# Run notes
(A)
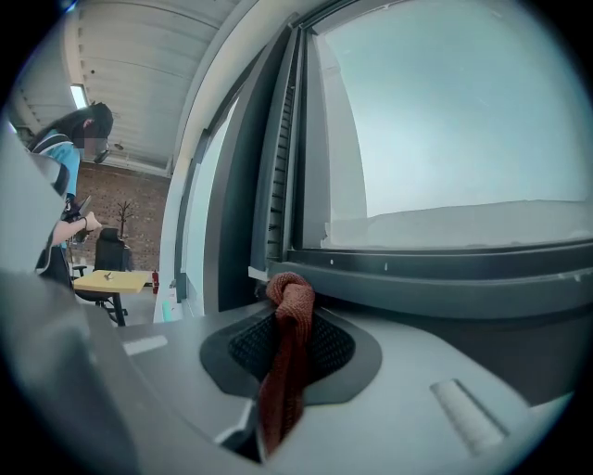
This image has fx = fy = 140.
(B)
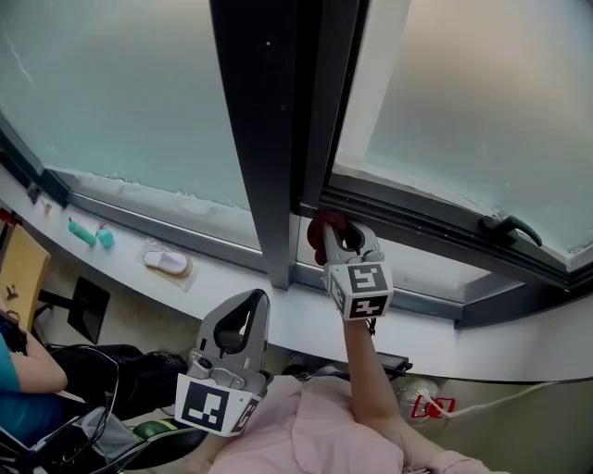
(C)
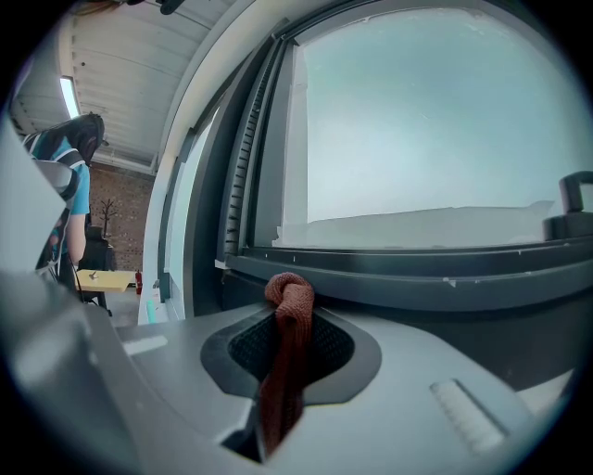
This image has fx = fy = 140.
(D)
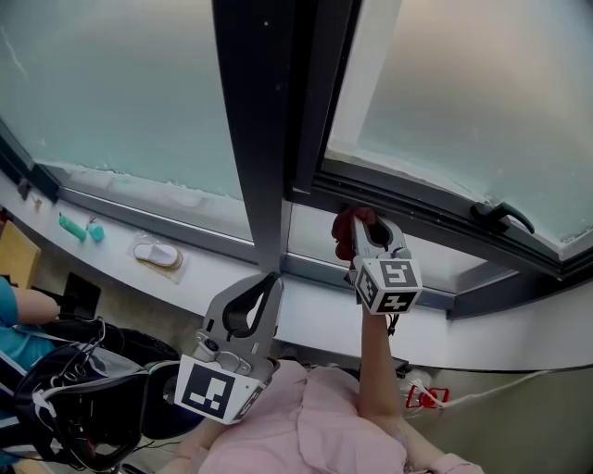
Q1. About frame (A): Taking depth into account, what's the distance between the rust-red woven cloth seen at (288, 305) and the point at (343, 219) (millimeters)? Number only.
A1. 120

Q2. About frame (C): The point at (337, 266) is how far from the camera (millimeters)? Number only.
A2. 97

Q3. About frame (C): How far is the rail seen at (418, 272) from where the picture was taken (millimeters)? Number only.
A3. 64

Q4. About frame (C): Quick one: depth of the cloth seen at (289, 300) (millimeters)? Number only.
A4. 87

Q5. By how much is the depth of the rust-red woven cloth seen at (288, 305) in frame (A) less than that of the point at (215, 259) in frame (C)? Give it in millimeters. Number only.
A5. 91

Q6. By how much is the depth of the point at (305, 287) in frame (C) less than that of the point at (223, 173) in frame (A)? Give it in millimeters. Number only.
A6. 46

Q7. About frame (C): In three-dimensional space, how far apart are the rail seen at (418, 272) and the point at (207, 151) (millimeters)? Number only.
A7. 288

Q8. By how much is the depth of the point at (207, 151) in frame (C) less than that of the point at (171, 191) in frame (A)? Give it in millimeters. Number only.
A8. 1711

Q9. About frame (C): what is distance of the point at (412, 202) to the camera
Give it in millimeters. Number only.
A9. 121

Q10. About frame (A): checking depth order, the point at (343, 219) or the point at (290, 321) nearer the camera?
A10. point at (290, 321)

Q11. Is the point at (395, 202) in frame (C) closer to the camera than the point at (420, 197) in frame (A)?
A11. No.

